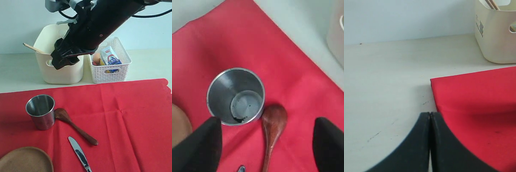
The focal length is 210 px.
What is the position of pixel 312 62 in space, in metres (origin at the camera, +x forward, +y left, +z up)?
(0.348, -0.091, 0.039)

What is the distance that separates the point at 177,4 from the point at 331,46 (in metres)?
0.317

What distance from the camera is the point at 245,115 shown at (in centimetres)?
34.6

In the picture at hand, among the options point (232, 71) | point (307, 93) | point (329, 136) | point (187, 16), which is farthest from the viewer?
point (187, 16)

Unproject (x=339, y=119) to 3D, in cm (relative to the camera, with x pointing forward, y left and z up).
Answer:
(32.0, -12.4, -5.1)

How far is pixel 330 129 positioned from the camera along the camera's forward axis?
0.099 meters

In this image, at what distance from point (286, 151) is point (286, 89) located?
0.094m

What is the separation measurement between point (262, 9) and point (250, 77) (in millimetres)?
174

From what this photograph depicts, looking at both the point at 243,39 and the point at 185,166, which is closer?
the point at 185,166

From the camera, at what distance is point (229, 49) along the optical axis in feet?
1.241

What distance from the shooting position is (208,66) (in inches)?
14.76

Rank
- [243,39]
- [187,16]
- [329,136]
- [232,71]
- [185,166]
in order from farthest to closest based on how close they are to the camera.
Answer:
[187,16], [243,39], [232,71], [329,136], [185,166]

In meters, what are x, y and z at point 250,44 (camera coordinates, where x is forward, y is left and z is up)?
(0.376, 0.014, 0.075)

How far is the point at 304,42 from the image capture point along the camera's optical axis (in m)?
0.374

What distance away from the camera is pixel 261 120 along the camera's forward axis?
338 mm

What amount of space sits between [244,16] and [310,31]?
12.6 centimetres

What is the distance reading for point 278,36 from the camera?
1.220 feet

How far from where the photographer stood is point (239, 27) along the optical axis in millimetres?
387

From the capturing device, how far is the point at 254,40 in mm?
376

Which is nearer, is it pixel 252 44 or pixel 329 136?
pixel 329 136

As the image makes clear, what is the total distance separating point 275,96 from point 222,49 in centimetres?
12.9

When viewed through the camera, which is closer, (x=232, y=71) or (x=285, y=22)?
(x=232, y=71)
